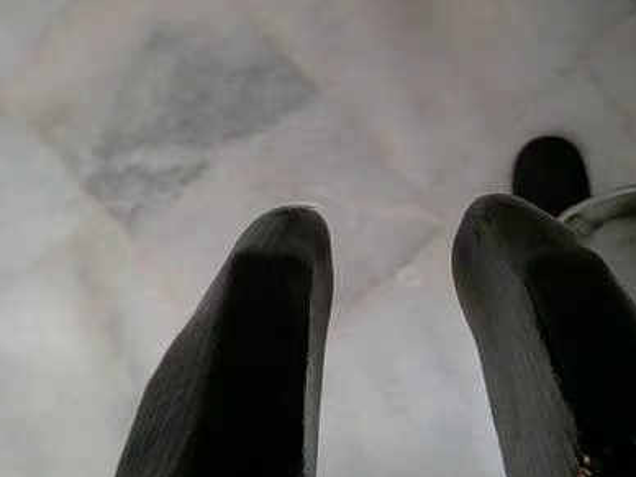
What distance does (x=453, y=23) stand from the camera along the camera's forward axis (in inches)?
23.97

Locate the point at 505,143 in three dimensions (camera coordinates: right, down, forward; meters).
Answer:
(0.175, -0.089, 0.613)

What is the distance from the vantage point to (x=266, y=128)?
66.0 cm

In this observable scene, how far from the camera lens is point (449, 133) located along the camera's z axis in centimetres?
62.3

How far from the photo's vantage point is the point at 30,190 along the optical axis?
0.72 metres

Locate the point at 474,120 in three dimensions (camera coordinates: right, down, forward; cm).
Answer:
(14.7, -11.1, 61.7)

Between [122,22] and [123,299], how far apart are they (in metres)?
0.29

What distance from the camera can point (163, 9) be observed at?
665 millimetres

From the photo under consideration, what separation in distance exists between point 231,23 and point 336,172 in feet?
0.60

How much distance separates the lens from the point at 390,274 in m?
0.65

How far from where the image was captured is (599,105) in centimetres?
59.2

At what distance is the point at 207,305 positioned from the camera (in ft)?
0.24

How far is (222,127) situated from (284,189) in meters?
0.09

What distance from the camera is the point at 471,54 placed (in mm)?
609

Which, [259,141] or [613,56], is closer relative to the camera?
[613,56]

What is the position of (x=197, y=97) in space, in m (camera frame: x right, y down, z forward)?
(-0.121, -0.143, 0.670)

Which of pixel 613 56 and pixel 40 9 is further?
pixel 40 9

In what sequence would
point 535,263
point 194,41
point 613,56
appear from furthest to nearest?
point 194,41
point 613,56
point 535,263

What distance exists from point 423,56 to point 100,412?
0.50 metres

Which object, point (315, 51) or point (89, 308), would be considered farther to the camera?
point (89, 308)

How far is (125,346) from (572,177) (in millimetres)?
483

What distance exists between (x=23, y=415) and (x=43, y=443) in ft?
0.12

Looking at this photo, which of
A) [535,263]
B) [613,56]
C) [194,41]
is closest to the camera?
[535,263]
